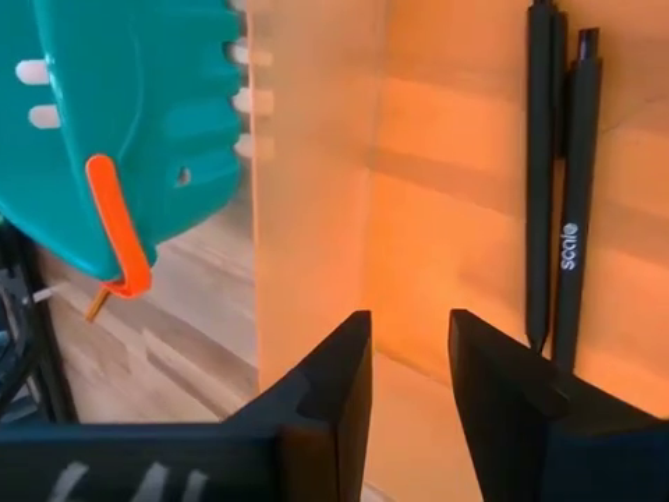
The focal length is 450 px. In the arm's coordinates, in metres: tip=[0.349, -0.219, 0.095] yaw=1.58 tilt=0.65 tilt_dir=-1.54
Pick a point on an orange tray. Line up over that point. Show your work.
Orange tray: at (336, 169)
Spot straight below the gripper: (541, 231)
Offset right in the picture: about -0.089 m
Offset up in the picture: about 0.017 m
Picture right, in the arm's axes = (cos(yaw), sin(yaw)) = (cos(1.58), sin(1.58)) = (-0.009, 1.000)
Picture up, in the arm's axes = (-sin(yaw), cos(yaw)) = (-1.000, -0.009)
Move = offset right * picture right + offset up * picture up = -0.089 * (-0.009, 1.000) + 0.017 * (-1.000, -0.009) = (-0.016, -0.089) m
New position = tip + move = (0.349, -0.219) + (-0.016, -0.089) = (0.333, -0.308) m
Length of the move = sqrt((-0.016)^2 + (-0.089)^2) = 0.090 m
Lined up already (within 0.02 m)? 0.090 >= 0.02, so no
